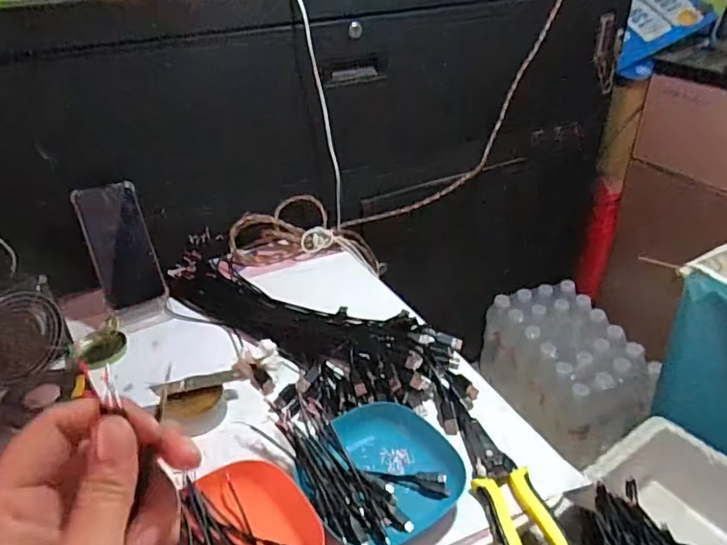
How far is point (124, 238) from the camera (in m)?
0.737
